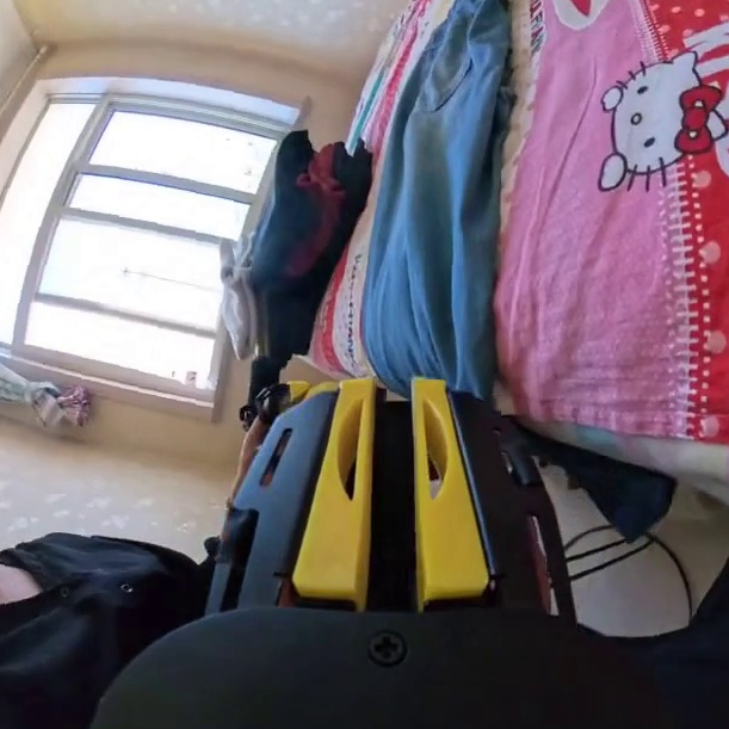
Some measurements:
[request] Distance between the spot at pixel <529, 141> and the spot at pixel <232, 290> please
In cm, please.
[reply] 71.6cm
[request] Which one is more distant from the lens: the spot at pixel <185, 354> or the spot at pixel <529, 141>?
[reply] the spot at pixel <185, 354>
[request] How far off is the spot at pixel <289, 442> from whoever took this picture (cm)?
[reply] 9.1cm
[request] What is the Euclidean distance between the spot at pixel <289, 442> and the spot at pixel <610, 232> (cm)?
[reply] 15.9cm
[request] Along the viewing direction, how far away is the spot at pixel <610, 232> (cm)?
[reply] 12.1cm
